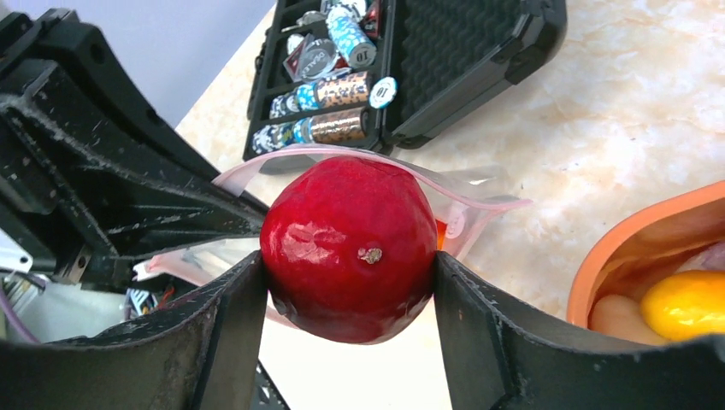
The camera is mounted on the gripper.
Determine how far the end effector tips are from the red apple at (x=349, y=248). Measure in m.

Estimated at 0.031 m.

